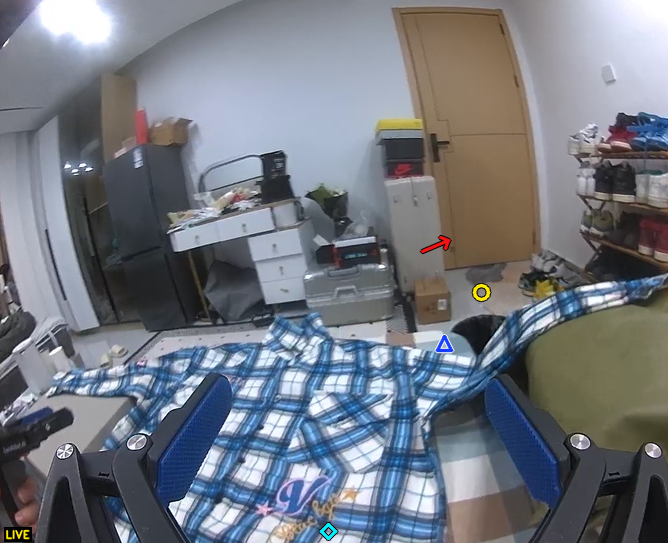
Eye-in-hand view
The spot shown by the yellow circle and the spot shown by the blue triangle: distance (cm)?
127 centimeters

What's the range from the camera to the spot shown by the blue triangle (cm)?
54 centimeters

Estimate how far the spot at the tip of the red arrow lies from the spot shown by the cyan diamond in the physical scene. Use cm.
208 centimeters

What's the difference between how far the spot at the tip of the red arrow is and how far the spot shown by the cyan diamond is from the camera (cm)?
184 centimeters

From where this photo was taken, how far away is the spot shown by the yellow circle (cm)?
163 centimeters

